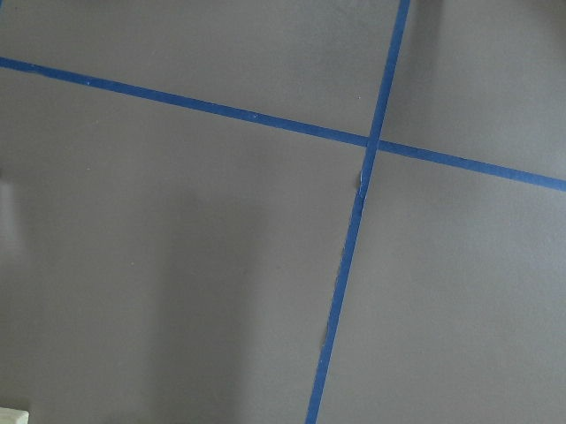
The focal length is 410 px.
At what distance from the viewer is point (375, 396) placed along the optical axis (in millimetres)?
392

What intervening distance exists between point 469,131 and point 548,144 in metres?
0.08

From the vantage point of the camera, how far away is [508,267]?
1.298ft

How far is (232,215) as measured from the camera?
1.312ft

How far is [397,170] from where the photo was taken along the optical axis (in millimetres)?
400

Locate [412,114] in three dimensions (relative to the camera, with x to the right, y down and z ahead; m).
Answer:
(0.126, -0.095, 0.403)

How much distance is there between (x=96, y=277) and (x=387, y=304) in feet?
0.93

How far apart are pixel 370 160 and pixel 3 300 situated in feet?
1.26

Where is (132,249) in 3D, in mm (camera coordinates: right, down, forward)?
(-148, 38, 400)

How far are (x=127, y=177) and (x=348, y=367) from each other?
283 mm

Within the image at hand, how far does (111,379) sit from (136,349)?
3.7 cm

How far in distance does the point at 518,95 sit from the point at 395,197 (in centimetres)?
15.8

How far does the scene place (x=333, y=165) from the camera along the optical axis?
0.40m

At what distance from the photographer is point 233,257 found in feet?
1.31

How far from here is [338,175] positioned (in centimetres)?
40.1

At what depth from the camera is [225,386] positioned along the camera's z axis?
39.3 cm

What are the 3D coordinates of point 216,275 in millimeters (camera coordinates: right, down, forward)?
(-66, 63, 398)

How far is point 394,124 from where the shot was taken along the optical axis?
1.320 feet
